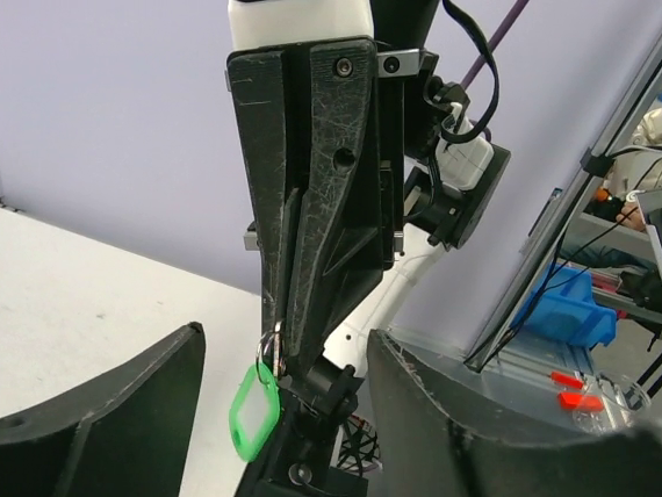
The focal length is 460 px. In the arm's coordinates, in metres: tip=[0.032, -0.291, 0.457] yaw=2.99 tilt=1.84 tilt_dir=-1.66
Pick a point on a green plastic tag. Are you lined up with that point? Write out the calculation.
Green plastic tag: pixel (256, 407)
Where the gripper would land, going straight down: (275, 362)
Gap right in the image ≈ -0.003 m
Gap up in the image ≈ -0.012 m
Image right, in the arm's axes = (cos(yaw), sin(yaw)) = (cos(2.99), sin(2.99)) = (-0.989, 0.151)
Image up, in the arm's axes = (-sin(yaw), cos(yaw)) = (-0.151, -0.989)
Move = gap right · image right + gap up · image up = -0.003 · (-0.989, 0.151) + (-0.012) · (-0.151, -0.989) = (0.005, 0.011) m
New position = tip + move = (0.032, -0.291) + (0.005, 0.011) = (0.037, -0.280) m
Length of the move = √(0.005² + 0.011²) = 0.012 m
Lined up (within 0.02 m)? 0.012 < 0.02, so yes
